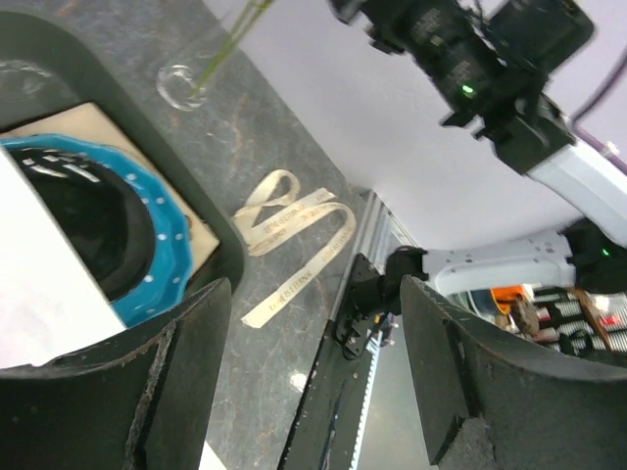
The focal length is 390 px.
Operator: Suppose the picture is rotated 270 degrees clockwise. Is the dark green tray @ [33, 43] then in the bottom or top half?
Robot: Bottom
Operator: Suppose someone pokes the dark green tray @ [33, 43] so it slides right in the picture; does it go toward the centre or away from the centre of the frame?
Robot: Toward the centre
